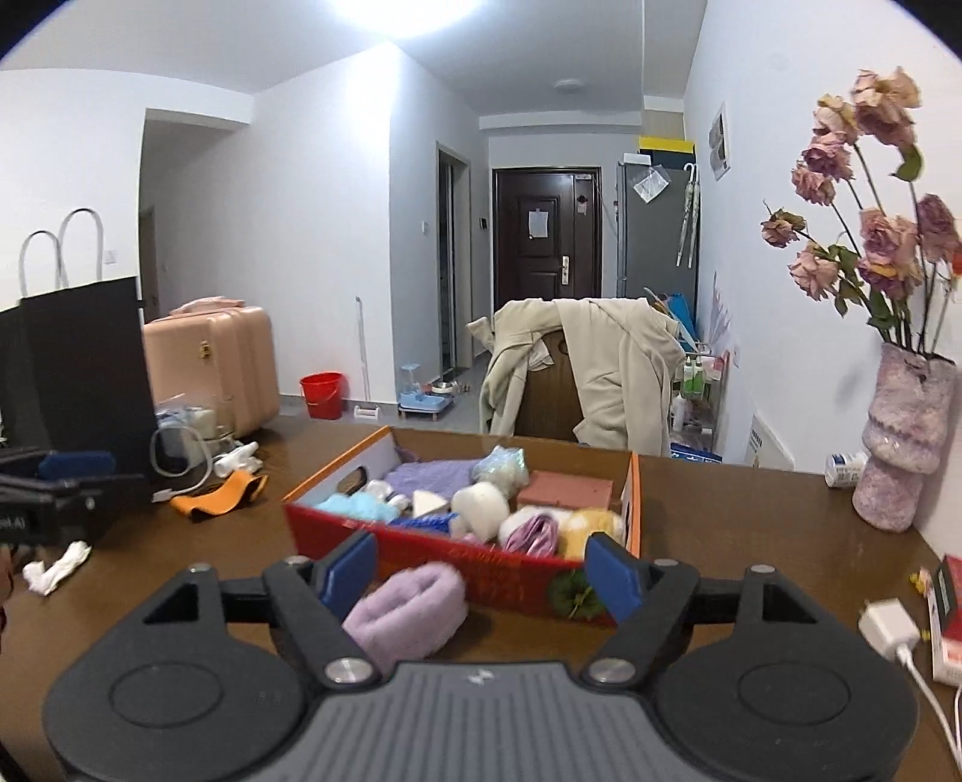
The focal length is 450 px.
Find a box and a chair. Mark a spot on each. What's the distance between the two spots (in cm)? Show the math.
Box: at (481, 559), depth ≈ 34.4 cm
Chair: at (550, 391), depth ≈ 118.5 cm
Offset across the image ≈ 27.9 cm
Depth offset = 118.5 − 34.4 = 84.1 cm
Distance = √(offset across the image² + depth offset²) = √(27.9² + 84.1²) = 88.6 cm
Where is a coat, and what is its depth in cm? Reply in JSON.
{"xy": [619, 367], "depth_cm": 110.1}
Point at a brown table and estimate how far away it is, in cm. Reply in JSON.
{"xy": [751, 517], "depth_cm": 48.0}
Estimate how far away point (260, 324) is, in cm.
71.2
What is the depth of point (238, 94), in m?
2.36
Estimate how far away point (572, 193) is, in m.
4.08
